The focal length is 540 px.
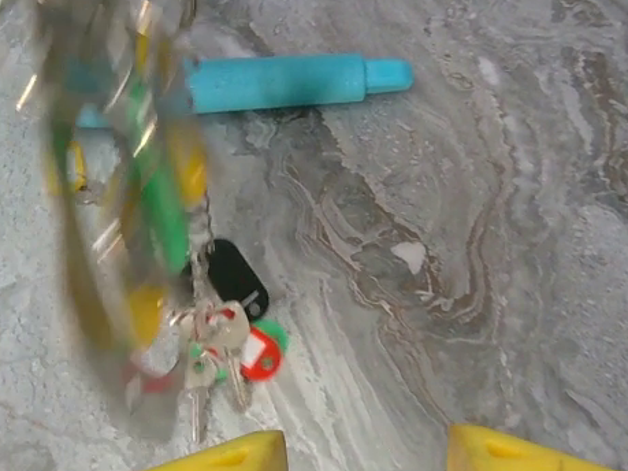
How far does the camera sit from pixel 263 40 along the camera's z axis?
426 millimetres

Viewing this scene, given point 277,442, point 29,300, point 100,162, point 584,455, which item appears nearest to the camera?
point 277,442

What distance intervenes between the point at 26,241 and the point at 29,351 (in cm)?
7.2

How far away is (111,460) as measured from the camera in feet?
0.813

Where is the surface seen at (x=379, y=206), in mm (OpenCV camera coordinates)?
(41, -18, 325)

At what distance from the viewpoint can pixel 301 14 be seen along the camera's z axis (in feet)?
1.455

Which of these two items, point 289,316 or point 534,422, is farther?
point 289,316

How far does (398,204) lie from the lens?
325 mm

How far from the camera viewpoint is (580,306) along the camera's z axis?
279 mm

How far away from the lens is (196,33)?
434mm

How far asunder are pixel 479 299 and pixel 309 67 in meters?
0.186

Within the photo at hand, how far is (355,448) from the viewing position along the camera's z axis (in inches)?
9.60

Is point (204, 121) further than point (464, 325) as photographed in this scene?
Yes

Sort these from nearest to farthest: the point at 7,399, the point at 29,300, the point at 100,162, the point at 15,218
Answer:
1. the point at 7,399
2. the point at 29,300
3. the point at 15,218
4. the point at 100,162

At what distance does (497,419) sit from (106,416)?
187 mm

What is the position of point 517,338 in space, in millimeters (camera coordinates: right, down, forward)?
(107, 54, 270)

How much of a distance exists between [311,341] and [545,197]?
0.171m

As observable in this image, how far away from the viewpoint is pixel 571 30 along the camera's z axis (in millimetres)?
419

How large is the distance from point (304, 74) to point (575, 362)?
239 mm

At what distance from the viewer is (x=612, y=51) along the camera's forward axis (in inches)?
15.88

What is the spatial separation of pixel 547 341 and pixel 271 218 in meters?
0.170

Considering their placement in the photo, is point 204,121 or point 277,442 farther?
point 204,121

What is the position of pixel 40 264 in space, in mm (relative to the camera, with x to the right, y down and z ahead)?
(-153, 17, 313)
